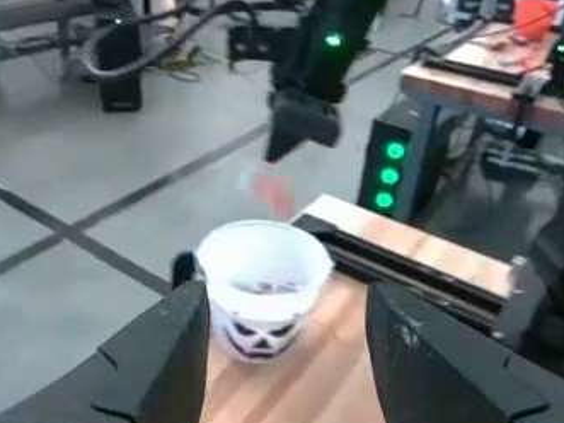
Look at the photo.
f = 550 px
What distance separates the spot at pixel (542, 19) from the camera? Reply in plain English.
Seen from the camera, the spot at pixel (542, 19) lies at a depth of 214.2 centimeters.
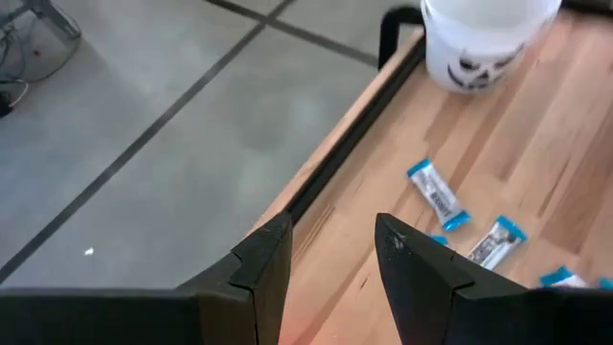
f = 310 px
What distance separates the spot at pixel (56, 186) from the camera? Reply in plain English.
Seen from the camera, the spot at pixel (56, 186) lies at a depth of 165.1 centimeters.
